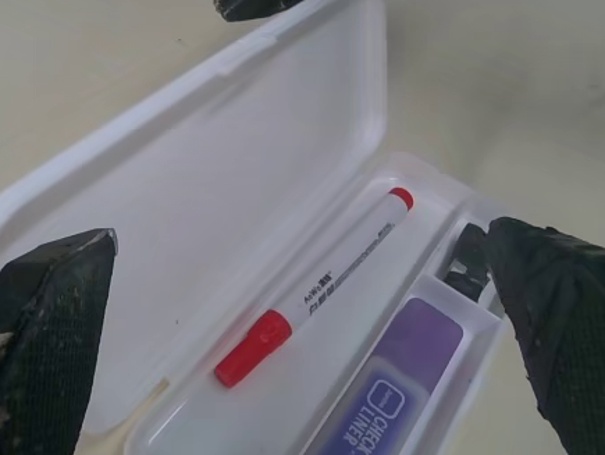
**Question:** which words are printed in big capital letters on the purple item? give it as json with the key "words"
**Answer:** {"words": ["CHECK", "LINER"]}

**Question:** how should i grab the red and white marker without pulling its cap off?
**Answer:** grip it around the middle of the white barrel and lift it gently, without tugging on the cap.

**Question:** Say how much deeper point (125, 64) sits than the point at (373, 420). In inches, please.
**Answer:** 4.8 in

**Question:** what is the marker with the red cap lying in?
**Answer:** an open white plastic case

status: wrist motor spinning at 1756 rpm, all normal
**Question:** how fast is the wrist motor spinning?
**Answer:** 1756 rpm

